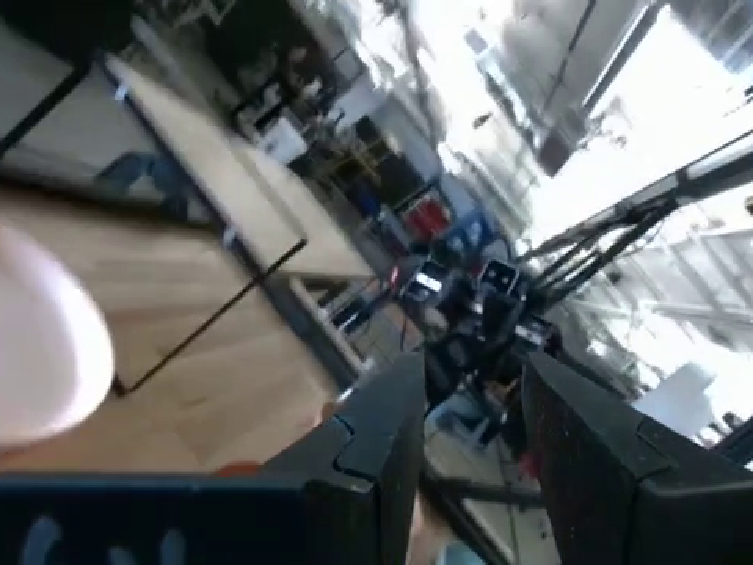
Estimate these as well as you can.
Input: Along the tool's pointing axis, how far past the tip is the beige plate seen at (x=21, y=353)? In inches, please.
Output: About 7.4 inches
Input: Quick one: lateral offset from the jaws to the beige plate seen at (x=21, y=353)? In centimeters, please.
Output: Left: 27.4 centimeters
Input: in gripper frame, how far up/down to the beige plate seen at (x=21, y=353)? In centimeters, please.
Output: Down: 9.4 centimeters
